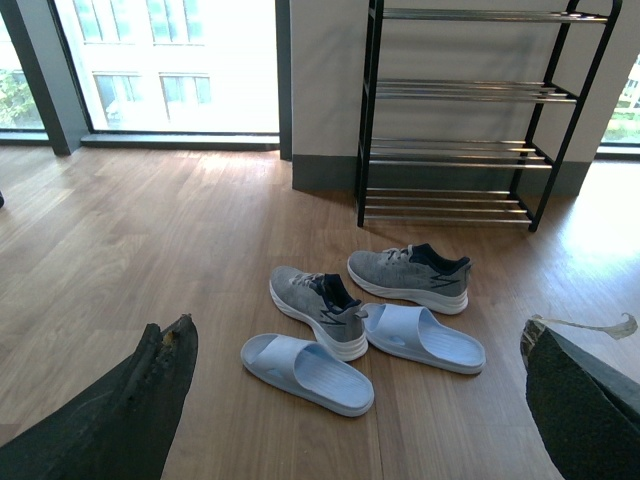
Based on the photo, is the sneakers too wide to grip with fingers that open to 5 cm?
yes
Please state how far the slides at (x=307, y=373) has to travel left/right, up/down and forward/back, in directions relative to the camera, to get to the sneakers at (x=318, y=309).
1.8 cm right; 9.1 cm up; 8.5 cm forward
Would you say the slides is wider than 20 cm?
no
